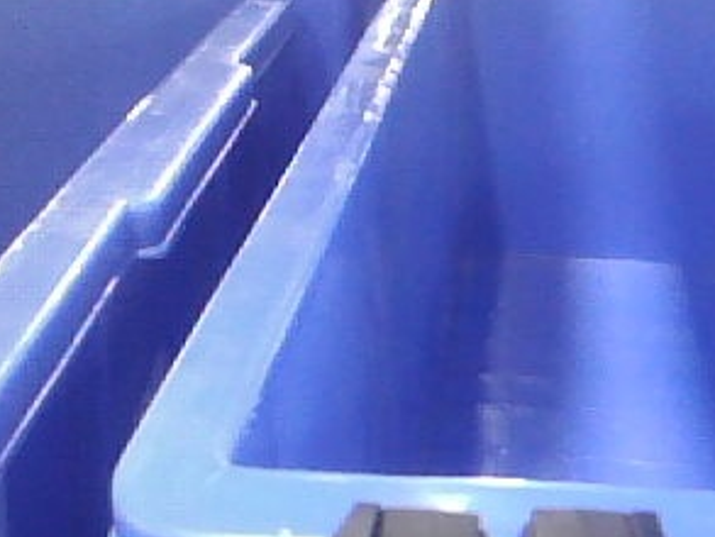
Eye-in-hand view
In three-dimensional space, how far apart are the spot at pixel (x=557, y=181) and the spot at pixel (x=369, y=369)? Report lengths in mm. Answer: My estimate is 322 millimeters.
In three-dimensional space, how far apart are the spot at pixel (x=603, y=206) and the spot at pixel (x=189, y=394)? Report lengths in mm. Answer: My estimate is 451 millimeters.
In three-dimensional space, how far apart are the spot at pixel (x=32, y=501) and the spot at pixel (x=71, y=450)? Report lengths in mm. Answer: My estimate is 23 millimeters.
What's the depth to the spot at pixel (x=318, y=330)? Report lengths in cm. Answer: Estimated at 25.9 centimeters.
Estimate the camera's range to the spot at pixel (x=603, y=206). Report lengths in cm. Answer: Its depth is about 62.8 centimeters.
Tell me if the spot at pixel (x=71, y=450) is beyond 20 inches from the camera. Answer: no
